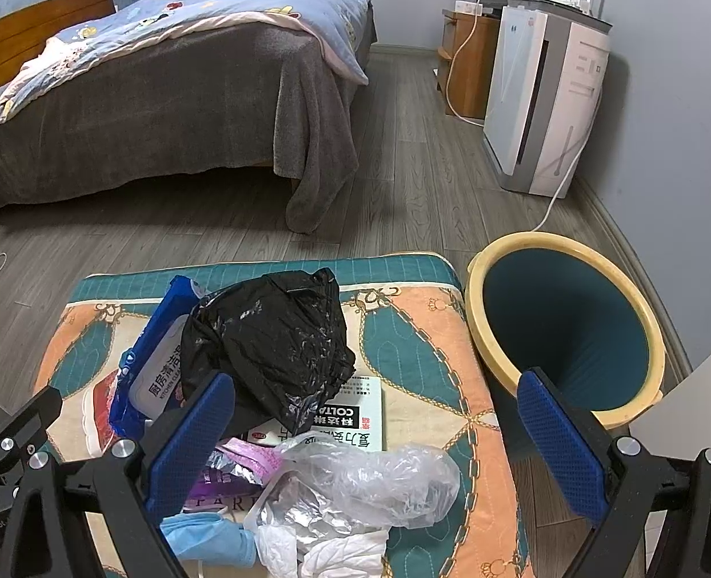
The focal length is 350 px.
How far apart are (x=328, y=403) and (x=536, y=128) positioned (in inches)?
36.51

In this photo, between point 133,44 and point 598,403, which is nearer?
point 598,403

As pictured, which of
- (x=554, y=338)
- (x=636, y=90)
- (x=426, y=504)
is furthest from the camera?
(x=636, y=90)

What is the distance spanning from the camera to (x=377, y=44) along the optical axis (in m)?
2.542

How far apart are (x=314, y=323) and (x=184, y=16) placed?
2.794ft

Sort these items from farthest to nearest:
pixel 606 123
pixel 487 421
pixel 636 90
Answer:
pixel 606 123
pixel 636 90
pixel 487 421

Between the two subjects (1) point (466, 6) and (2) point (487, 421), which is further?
(1) point (466, 6)

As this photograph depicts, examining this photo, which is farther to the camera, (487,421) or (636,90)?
(636,90)

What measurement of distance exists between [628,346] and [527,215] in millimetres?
641

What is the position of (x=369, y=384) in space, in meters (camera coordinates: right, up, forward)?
(0.011, -0.081, 0.292)

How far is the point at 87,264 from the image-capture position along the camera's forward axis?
2.482ft

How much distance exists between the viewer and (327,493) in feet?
0.712

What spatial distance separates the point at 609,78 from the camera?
26.98 inches

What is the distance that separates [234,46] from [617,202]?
40.57 inches

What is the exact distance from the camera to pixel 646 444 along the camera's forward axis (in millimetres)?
397

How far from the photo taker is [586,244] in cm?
81.3

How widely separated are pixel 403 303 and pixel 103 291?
382mm

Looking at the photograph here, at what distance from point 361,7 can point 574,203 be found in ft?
3.663

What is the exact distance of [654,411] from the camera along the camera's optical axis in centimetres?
40.0

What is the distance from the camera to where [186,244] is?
800mm

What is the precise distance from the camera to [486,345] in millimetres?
293

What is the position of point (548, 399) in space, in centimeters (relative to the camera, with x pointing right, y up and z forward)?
(5.3, -3.1, 8.4)

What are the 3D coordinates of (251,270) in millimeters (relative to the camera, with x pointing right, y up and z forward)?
(-121, 21, 397)
